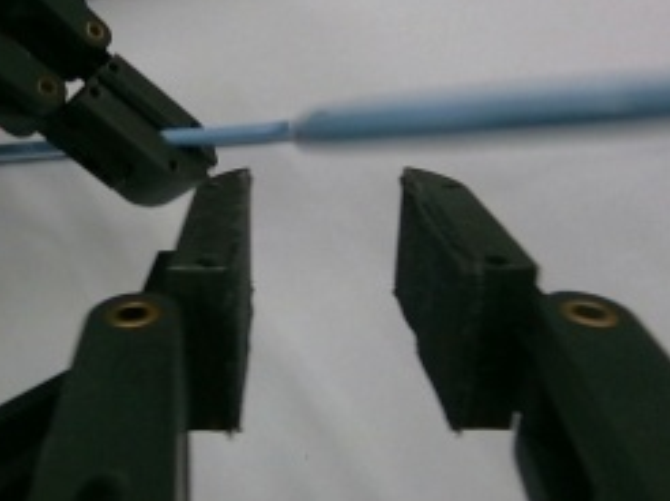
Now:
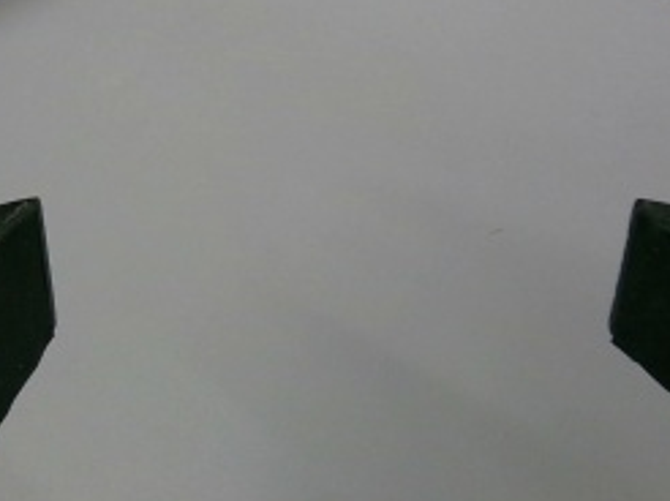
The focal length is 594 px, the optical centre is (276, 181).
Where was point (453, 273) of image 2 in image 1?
out of view
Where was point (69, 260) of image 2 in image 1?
hidden
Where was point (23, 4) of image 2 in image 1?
out of view
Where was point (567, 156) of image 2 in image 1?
out of view
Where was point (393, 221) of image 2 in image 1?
out of view
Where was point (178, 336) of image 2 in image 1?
out of view
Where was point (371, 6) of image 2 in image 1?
out of view
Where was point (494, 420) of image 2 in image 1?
out of view
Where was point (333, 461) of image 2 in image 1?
out of view
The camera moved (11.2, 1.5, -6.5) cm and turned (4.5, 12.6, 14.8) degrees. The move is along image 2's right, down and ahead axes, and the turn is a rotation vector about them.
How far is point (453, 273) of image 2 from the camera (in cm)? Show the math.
Match in image 1: out of view, so can't triangulate
Depth: about 22.2 cm
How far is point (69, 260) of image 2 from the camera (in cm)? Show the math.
Match in image 1: hidden, so can't triangulate
Depth: about 24.8 cm
